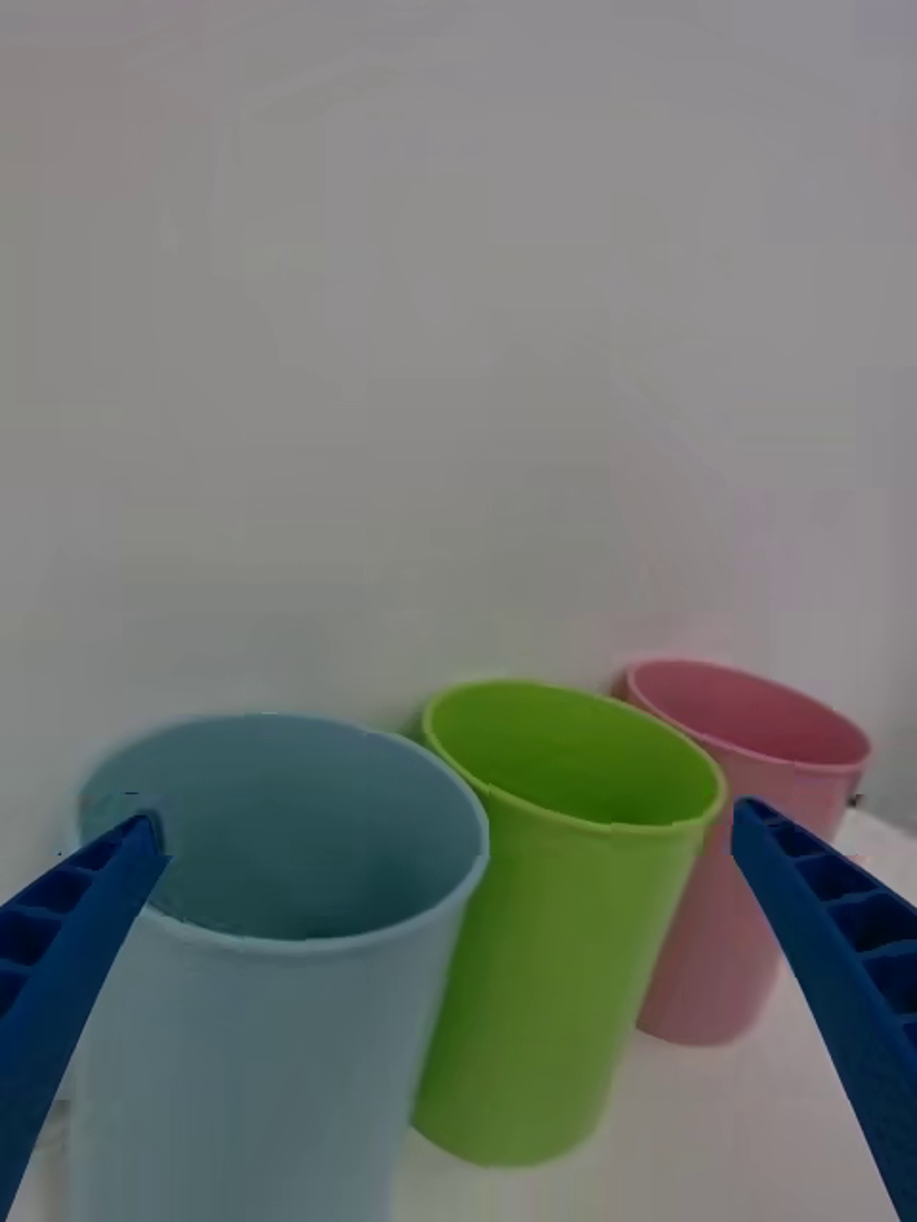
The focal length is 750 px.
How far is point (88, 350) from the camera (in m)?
0.29
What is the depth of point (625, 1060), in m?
0.49
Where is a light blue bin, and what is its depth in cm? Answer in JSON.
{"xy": [277, 1012], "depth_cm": 24.2}
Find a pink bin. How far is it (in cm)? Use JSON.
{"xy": [717, 965], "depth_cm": 48.8}
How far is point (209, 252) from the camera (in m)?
0.30
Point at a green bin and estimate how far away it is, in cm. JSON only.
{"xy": [593, 833], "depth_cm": 33.6}
